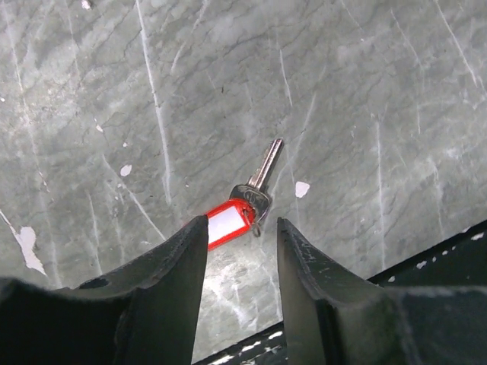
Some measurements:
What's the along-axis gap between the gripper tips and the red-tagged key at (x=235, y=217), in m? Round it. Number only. 0.03
